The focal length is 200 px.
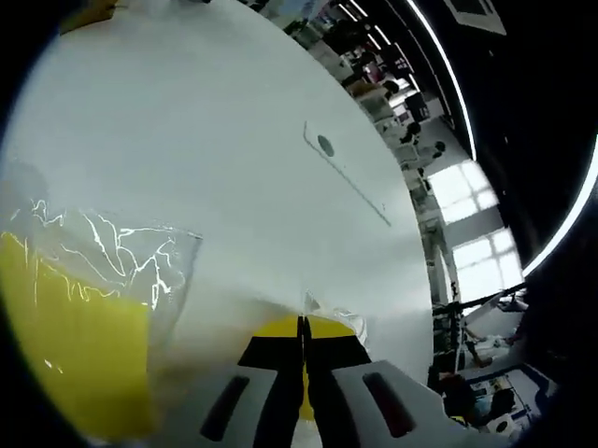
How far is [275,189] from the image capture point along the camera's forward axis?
0.592ft

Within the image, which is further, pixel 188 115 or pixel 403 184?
pixel 403 184

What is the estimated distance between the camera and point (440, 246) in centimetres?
385.4

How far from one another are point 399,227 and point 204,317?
50.8 cm

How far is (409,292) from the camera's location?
1.319ft

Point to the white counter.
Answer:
(215, 140)

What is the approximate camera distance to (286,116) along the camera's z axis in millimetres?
242

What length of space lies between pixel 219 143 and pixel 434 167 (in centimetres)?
615.0

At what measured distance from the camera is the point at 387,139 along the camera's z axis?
8.121 ft

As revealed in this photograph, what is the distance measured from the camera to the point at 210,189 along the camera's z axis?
0.426ft

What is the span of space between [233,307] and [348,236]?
0.591 ft

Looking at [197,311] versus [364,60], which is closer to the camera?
[197,311]

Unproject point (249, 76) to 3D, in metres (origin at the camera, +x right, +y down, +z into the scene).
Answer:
(-0.074, -0.204, 0.210)

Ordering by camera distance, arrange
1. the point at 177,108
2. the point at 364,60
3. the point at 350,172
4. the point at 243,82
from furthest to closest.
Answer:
the point at 364,60
the point at 350,172
the point at 243,82
the point at 177,108

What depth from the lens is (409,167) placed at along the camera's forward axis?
3.119 m

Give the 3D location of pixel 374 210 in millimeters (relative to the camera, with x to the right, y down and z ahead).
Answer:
(140, -26, 369)

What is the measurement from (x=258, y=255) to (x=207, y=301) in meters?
0.053

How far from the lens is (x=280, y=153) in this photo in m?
0.204

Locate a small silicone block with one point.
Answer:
(305, 397)

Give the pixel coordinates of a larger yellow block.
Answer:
[65, 355]
